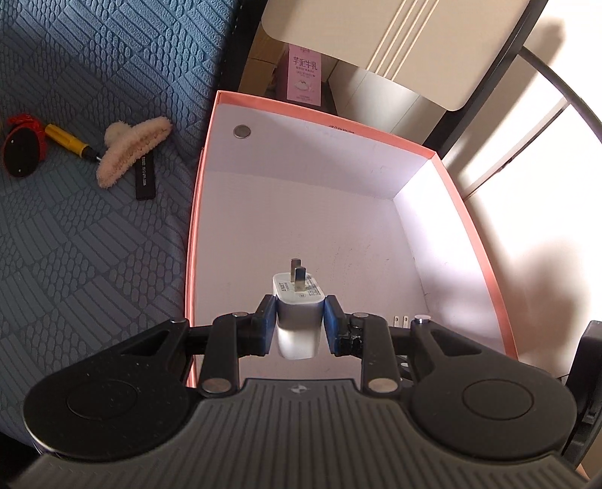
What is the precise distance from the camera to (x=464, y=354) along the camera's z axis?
72mm

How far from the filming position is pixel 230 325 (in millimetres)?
93

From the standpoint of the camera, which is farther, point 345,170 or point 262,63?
point 262,63

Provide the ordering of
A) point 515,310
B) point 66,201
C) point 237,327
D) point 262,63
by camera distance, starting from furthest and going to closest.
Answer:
1. point 262,63
2. point 515,310
3. point 66,201
4. point 237,327

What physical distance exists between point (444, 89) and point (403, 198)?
0.185 metres

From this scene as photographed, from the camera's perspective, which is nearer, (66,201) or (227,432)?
(227,432)

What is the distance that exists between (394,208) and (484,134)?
0.775 feet

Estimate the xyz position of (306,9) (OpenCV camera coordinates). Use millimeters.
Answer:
(4, -223, 215)

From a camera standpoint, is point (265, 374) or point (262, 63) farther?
point (262, 63)

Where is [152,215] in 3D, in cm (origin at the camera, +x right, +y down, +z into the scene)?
(-16.4, -2.2, 28.3)

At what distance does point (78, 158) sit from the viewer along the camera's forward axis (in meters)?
0.273

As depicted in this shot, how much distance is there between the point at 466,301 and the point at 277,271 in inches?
9.11

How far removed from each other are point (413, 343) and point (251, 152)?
297 mm

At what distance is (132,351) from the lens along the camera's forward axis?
0.231 feet

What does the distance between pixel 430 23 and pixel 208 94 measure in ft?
0.874

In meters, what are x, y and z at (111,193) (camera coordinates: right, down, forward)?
(-0.223, -0.049, 0.275)

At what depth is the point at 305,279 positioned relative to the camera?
0.480ft

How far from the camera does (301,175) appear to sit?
0.377 metres

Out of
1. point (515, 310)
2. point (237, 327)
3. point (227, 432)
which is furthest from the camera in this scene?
point (515, 310)

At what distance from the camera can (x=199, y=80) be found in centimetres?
25.7

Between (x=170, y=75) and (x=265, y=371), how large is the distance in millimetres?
327

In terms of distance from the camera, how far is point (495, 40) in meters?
0.239

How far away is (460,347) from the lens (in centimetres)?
7.5
